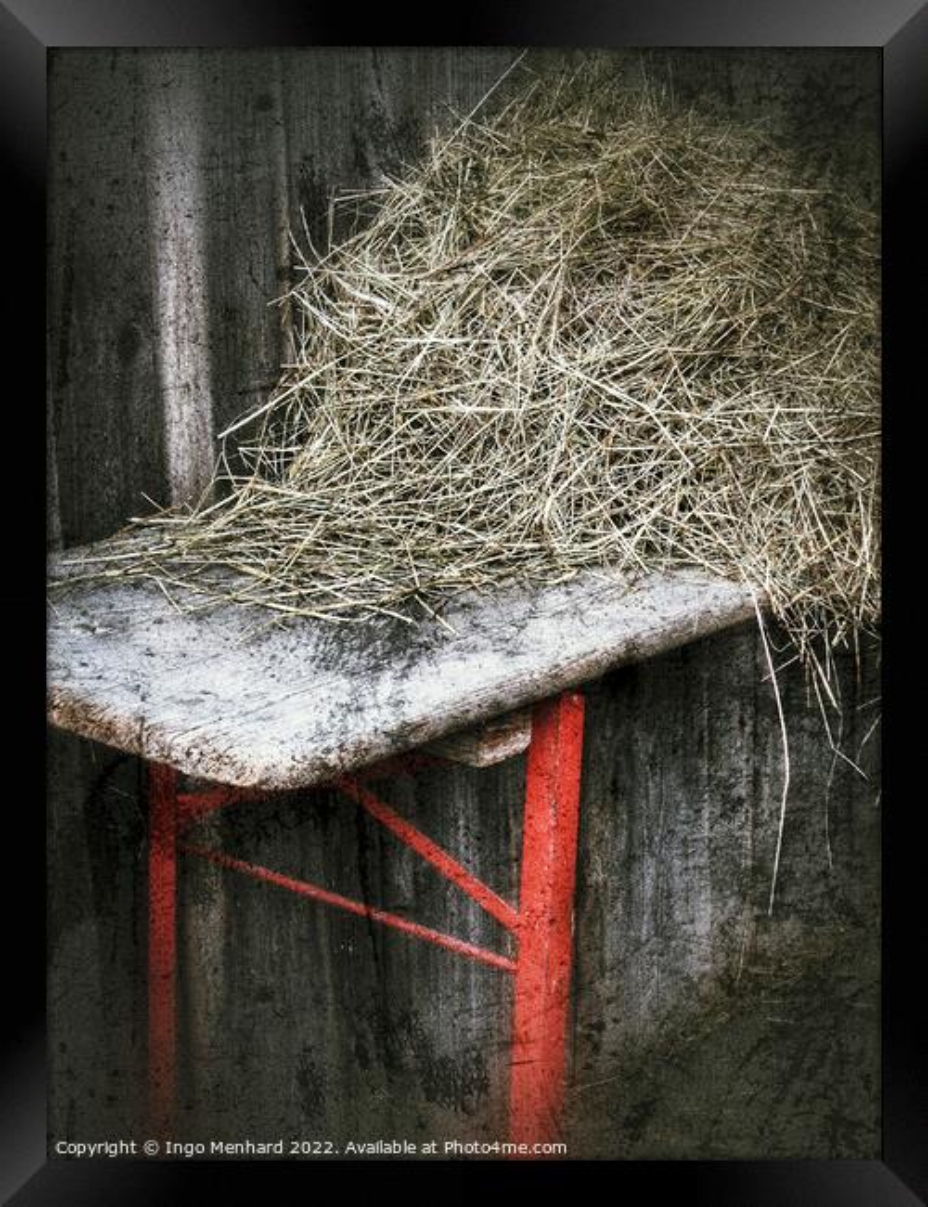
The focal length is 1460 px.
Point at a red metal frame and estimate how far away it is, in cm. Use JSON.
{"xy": [524, 923], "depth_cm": 81.9}
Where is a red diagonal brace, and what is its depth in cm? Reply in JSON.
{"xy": [353, 907], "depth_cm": 90.4}
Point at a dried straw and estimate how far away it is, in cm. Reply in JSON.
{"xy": [565, 379], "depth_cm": 89.9}
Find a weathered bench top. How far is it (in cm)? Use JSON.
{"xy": [344, 669], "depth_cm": 73.9}
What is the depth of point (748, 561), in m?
0.865
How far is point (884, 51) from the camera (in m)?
0.838
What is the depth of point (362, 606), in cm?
81.1
